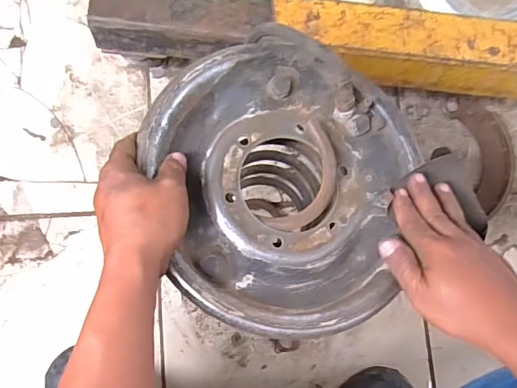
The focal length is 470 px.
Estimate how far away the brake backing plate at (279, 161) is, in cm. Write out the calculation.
Edges: (277, 23), (277, 339)
Physical size ≈ 28.2 cm
Size in the image = 339 − 23 = 316 px
Depth = focal length × physical size / size in the image = 470 × 28.2 / 316 = 41.9 cm
